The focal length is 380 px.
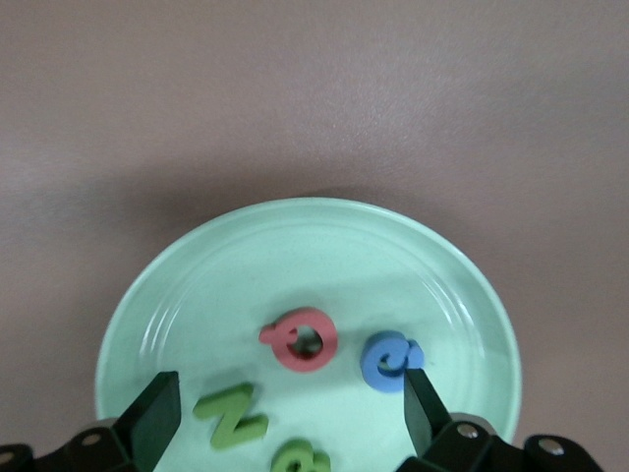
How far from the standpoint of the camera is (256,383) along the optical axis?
0.20 metres

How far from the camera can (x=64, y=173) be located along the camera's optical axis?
176 mm

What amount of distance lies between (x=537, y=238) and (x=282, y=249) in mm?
128

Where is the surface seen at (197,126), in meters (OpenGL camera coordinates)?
(-0.055, 0.051, -0.174)

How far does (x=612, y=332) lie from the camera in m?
0.20

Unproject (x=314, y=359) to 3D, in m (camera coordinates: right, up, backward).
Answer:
(-0.001, -0.061, -0.190)

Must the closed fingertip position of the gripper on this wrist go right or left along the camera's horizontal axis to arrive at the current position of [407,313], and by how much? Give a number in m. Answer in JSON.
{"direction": "right", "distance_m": 0.056}

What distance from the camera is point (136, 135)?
6.84 inches

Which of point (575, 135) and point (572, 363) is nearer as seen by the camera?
point (575, 135)

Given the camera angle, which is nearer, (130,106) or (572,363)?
(130,106)

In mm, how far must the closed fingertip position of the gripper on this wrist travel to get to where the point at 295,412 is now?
53

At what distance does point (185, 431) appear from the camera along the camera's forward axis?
20.0 cm

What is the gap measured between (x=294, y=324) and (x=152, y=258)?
0.08 meters

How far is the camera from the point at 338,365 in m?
0.20

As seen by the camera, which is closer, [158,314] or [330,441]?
[158,314]

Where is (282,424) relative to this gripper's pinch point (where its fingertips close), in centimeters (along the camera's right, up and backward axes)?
(-0.8, -4.1, -4.1)

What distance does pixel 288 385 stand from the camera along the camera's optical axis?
0.658 feet

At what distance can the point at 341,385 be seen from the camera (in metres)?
0.20

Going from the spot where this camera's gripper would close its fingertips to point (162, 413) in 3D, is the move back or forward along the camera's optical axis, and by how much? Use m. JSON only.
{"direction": "back", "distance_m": 0.032}

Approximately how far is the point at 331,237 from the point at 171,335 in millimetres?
93

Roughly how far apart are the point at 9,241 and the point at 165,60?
0.378ft

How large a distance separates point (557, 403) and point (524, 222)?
0.11 m

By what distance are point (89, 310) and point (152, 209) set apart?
62 mm

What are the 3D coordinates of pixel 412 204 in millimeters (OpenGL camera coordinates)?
(46, 16, -185)

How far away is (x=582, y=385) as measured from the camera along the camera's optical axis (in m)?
0.21
